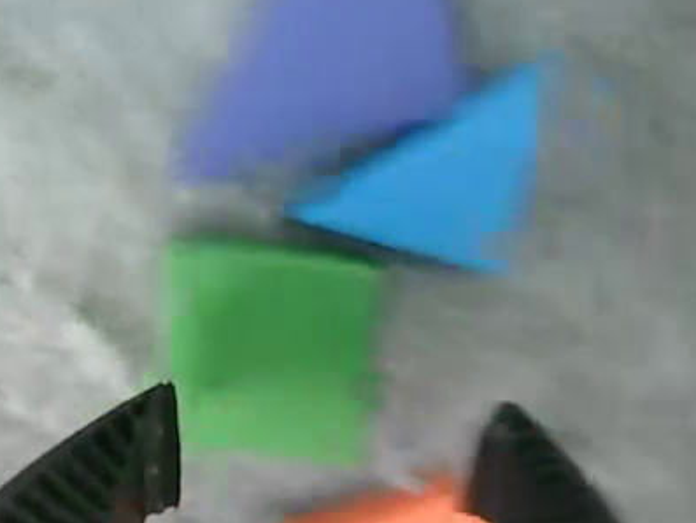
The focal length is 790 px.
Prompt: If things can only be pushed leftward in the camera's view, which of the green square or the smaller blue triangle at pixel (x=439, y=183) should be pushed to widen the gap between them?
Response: the green square

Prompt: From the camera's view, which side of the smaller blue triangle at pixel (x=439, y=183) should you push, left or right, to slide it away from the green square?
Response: left

